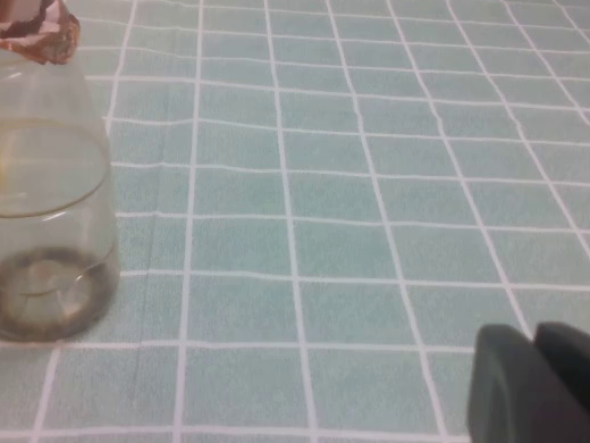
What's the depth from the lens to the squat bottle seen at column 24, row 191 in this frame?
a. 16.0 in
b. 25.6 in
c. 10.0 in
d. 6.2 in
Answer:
c. 10.0 in
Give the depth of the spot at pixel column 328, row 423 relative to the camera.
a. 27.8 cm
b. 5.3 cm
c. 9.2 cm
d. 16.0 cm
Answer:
a. 27.8 cm
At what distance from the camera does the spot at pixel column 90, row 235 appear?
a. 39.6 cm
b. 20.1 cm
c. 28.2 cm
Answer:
c. 28.2 cm
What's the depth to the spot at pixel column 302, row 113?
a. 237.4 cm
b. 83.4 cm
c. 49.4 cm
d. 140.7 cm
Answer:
c. 49.4 cm
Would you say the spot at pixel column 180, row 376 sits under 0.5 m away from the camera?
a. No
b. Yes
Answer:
b. Yes
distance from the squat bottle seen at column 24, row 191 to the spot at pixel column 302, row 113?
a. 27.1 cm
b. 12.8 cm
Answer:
a. 27.1 cm
